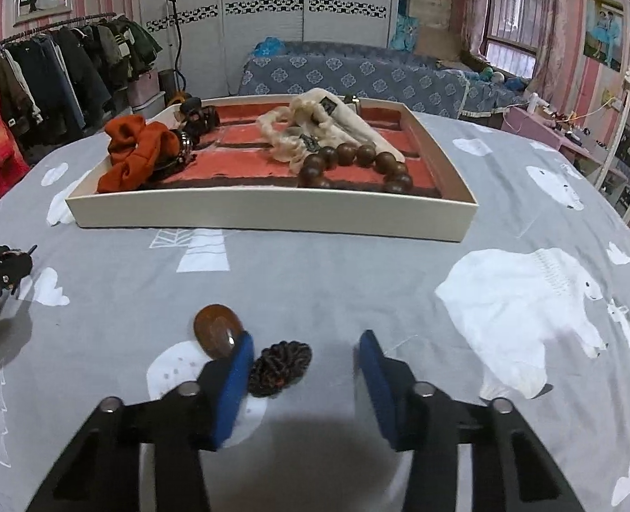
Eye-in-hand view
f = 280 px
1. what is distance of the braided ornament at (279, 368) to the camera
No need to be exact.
11 cm.
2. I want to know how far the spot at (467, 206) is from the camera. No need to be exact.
16 cm.
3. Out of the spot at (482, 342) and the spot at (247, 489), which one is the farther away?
The spot at (482, 342).
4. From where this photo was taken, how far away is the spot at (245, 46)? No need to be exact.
247 cm.
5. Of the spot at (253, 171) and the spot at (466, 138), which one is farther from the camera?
The spot at (466, 138).
